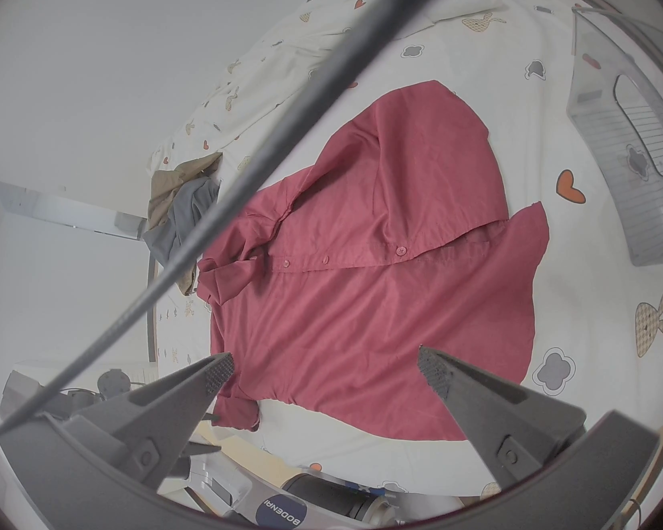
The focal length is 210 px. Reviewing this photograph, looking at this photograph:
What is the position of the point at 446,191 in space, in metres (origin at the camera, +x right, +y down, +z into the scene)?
(0.128, -0.080, 0.206)

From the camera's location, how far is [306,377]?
29.0cm

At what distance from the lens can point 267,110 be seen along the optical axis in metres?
0.486

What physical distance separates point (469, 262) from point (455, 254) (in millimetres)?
17

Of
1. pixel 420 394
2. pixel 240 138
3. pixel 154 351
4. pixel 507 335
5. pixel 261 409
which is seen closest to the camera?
pixel 507 335

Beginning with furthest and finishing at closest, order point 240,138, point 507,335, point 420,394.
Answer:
point 240,138
point 420,394
point 507,335

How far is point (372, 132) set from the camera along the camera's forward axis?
0.255m

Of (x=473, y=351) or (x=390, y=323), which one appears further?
(x=390, y=323)

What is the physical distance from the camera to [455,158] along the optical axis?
202 mm

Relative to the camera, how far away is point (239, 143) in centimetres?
55.8

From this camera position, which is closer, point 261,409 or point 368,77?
point 368,77

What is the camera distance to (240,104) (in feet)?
1.632

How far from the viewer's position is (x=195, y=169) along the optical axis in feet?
1.826

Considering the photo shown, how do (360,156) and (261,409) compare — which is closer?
(360,156)

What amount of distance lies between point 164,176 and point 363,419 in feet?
2.739

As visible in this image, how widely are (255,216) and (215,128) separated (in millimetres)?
585

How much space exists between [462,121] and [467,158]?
0.062 meters

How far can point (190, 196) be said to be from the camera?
1.671 ft

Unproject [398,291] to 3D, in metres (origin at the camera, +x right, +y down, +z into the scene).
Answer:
(0.077, 0.031, 0.233)

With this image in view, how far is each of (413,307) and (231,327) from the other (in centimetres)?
37.2

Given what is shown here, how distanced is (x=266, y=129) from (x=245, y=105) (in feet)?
0.474

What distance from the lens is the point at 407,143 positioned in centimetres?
24.0

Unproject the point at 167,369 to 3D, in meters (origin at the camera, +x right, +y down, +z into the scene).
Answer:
(-0.727, 0.477, 0.723)
